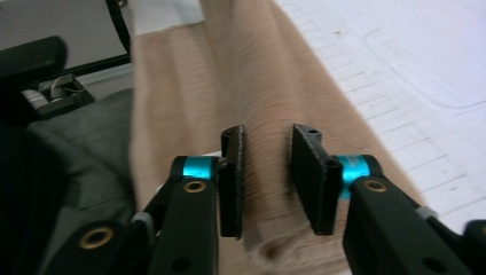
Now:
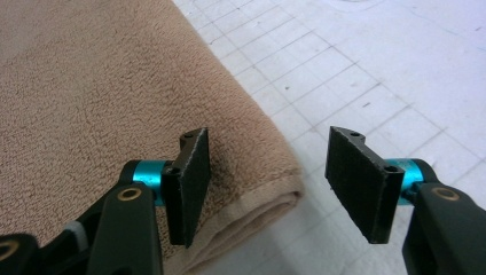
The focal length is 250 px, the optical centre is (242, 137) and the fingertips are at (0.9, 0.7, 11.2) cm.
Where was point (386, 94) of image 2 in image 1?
[469, 184]
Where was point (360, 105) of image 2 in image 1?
[448, 189]
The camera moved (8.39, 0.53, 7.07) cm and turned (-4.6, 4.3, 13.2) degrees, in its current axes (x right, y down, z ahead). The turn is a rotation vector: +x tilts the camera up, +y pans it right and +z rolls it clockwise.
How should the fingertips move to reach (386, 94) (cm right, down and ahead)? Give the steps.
Match in image 1: (469, 184)
Lens distortion: small
With the camera's turn undone = (469, 184) rotated by (4.6, -4.3, -13.2) degrees = (438, 114)
Shift in x = 438 - 386 = 52 px
Pixels from centre = 438 - 242 = 196 px
Depth = (focal length * move right - pixels from centre * move ahead) / shift = (250 * 8.39 - 196 * 7.07) / 52 = (2097.5 - 1385.72) / 52 = 711.78 / 52 = 13.7 cm
Right of the camera = (x - centre x) * depth / focal length = (386 - 242) * 13.7 / 250 = 7.9 cm
Down from the camera = (y - centre y) * depth / focal length = (94 - 137) * 13.7 / 250 = -2.4 cm
From the fingertips = (right, down, depth) - fingertips = (7.9, -2.4, 13.7) - (0.9, 0.7, 11.2) = (7.0, -3.1, 2.5) cm
Between the fingers? no
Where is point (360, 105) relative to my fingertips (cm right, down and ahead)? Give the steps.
Match in image 1: (448, 189)
Lens distortion: small
With the camera's turn undone = (448, 189) rotated by (4.6, -4.3, -13.2) degrees = (421, 123)
Shift in x = 421 - 360 = 61 px
Pixels from centre = 421 - 242 = 179 px
Depth = (focal length * move right - pixels from centre * move ahead) / shift = (250 * 8.39 - 179 * 7.07) / 61 = (2097.5 - 1265.53) / 61 = 831.97 / 61 = 13.6 cm
Right of the camera = (x - centre x) * depth / focal length = (360 - 242) * 13.6 / 250 = 6.4 cm
Down from the camera = (y - centre y) * depth / focal length = (105 - 137) * 13.6 / 250 = -1.7 cm
From the fingertips = (right, down, depth) - fingertips = (6.4, -1.7, 13.6) - (0.9, 0.7, 11.2) = (5.5, -2.4, 2.4) cm
Between the fingers? no
